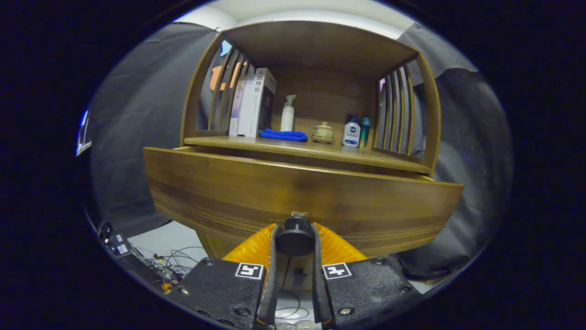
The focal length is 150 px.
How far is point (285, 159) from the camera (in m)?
0.26
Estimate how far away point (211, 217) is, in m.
0.15
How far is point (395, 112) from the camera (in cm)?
36.2
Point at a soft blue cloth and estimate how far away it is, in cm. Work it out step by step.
Location: (281, 135)
Opposite edges: (261, 133), (307, 137)
Apparent size = √((307 - 261)² + (137 - 133)²) = 46 px
Real size ≈ 14.0 cm
Depth = focal length × real size / apparent size = 150 × 14.0 / 46 = 45.7 cm
